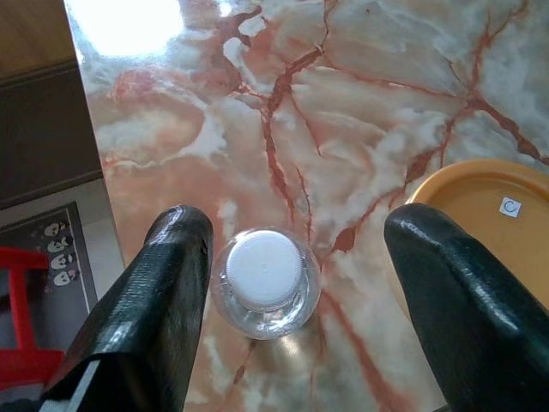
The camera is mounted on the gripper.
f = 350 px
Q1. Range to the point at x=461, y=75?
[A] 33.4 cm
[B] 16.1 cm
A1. [A]

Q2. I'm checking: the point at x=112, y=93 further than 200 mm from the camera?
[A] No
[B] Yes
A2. [B]

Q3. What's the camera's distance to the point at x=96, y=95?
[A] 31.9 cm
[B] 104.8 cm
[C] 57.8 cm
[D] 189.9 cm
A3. [A]

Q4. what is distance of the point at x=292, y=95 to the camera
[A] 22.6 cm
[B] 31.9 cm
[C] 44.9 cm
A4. [B]

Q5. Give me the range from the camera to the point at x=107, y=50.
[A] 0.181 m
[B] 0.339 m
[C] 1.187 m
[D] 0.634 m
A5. [B]

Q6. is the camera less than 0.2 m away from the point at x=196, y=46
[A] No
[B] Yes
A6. [A]

